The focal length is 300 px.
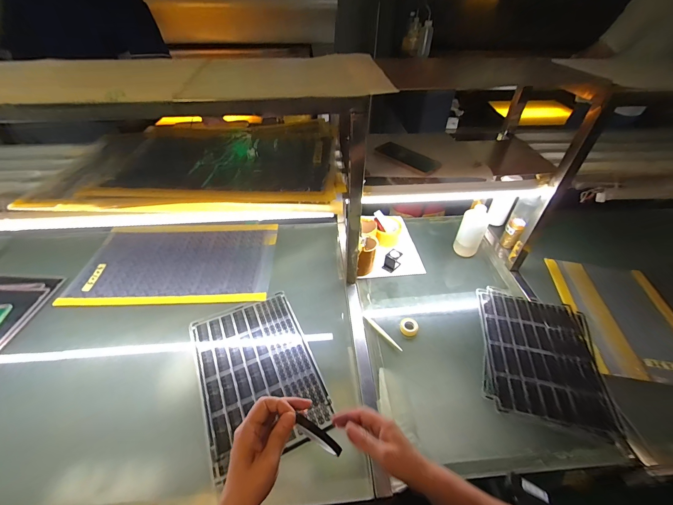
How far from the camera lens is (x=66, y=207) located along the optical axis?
0.580 meters

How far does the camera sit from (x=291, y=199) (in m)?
0.607

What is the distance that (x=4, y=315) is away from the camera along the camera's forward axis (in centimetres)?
78.0

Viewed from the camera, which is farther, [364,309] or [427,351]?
[364,309]

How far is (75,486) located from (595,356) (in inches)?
44.74

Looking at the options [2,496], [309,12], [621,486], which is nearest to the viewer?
[2,496]

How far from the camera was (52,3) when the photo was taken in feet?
3.287

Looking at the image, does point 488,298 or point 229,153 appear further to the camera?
point 488,298

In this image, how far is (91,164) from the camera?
0.733 meters

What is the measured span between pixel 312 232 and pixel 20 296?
838mm

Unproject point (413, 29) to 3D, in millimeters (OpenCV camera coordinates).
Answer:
(526, -1521, 2034)

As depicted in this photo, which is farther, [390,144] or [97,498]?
[390,144]

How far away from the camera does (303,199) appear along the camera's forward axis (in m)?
0.611

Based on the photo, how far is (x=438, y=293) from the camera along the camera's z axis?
0.863m

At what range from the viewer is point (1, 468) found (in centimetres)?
55.9

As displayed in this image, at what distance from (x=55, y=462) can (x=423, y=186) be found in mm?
953

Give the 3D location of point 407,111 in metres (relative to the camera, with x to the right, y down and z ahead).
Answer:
(0.464, -0.921, 1.939)

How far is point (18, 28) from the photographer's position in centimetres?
100.7

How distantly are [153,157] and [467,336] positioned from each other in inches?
35.90

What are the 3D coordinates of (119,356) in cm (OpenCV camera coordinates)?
(-53.7, 25.6, 73.6)

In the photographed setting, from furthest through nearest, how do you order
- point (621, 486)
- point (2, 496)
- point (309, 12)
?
point (309, 12) → point (621, 486) → point (2, 496)

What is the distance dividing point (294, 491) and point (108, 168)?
0.807 meters

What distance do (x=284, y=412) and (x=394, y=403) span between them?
14.36 inches
